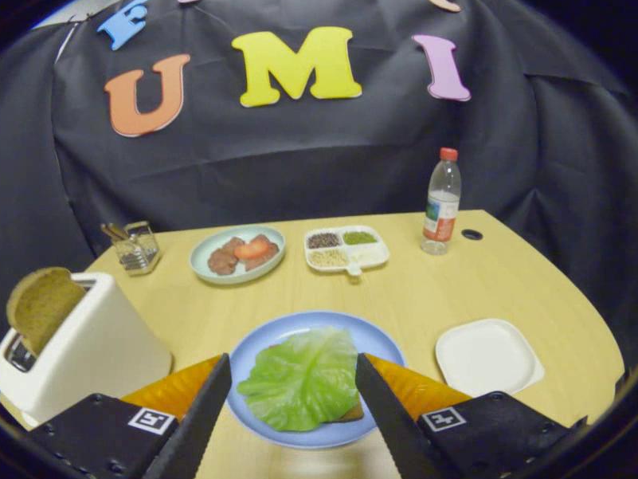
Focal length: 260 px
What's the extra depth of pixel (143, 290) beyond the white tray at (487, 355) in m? by 0.181m
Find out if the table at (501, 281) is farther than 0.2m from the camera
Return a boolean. true
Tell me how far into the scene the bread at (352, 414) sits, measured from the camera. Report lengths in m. Around 0.192m.
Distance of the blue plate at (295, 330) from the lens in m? That's 0.322m.
